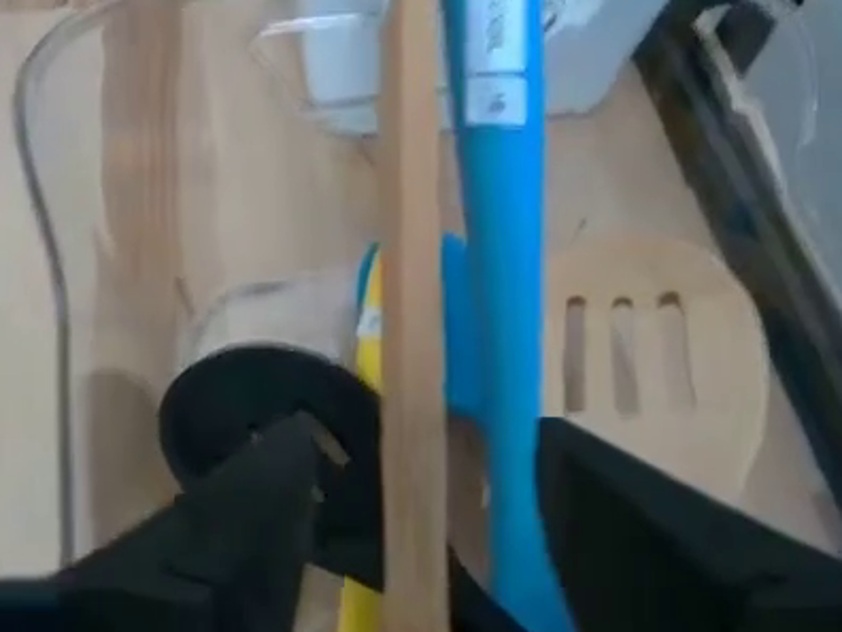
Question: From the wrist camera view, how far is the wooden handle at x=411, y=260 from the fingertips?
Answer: 34 millimetres

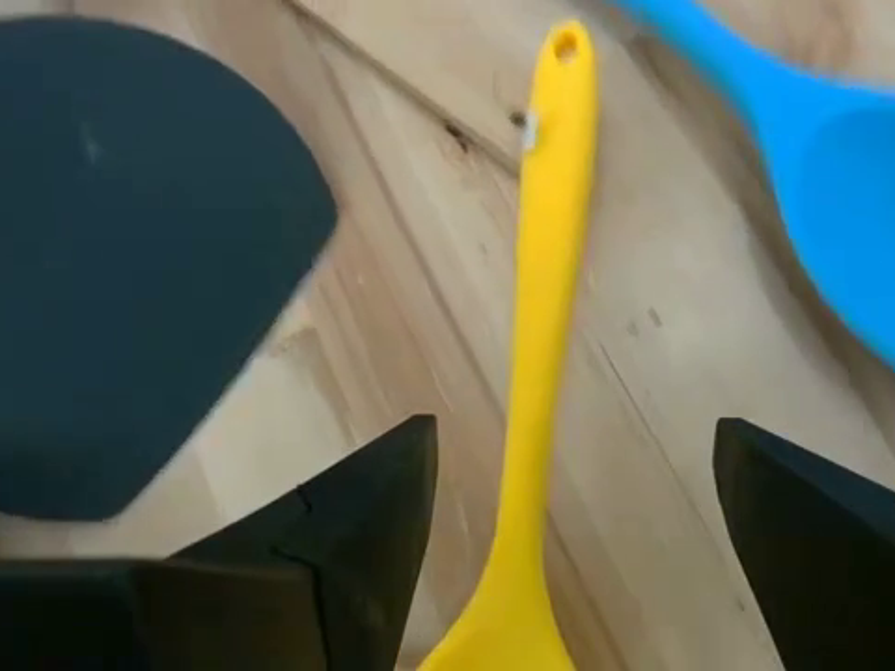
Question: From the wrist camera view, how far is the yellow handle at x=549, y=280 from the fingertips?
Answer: 44 millimetres

